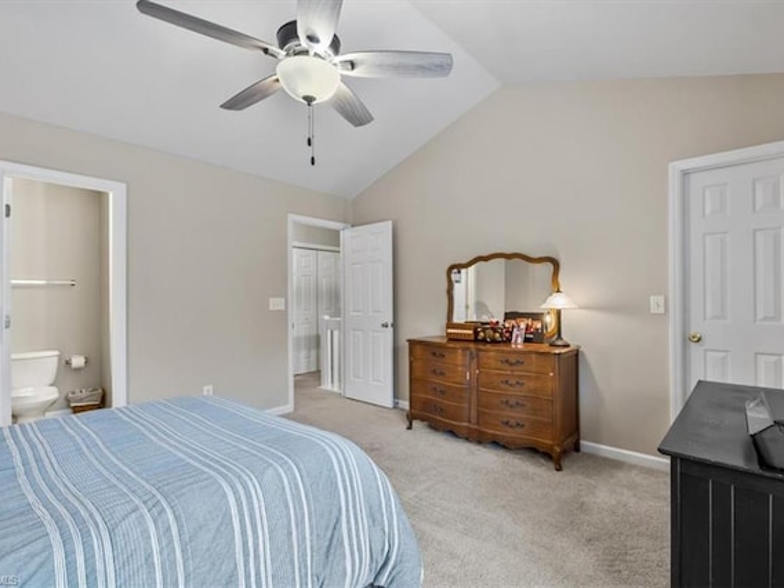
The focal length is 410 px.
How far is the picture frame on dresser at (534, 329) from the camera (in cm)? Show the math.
Opposite edges: (504, 320), (554, 320)
Real span ≈ 41.9 cm
Apparent span = 554 − 504 = 50 px
Depth = focal length × real span ÷ apparent span = 410 × 41.9 ÷ 50 = 343.6 cm
